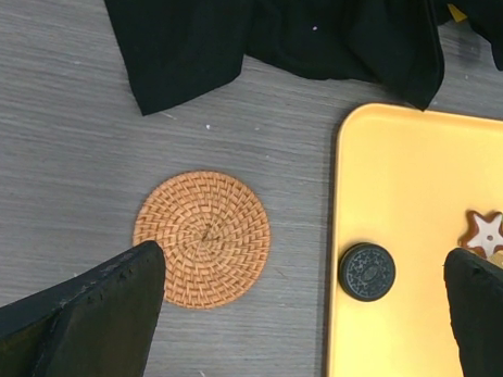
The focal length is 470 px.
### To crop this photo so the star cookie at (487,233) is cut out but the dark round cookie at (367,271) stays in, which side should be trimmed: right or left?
right

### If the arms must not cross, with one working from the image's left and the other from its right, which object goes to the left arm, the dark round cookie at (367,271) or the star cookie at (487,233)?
the dark round cookie

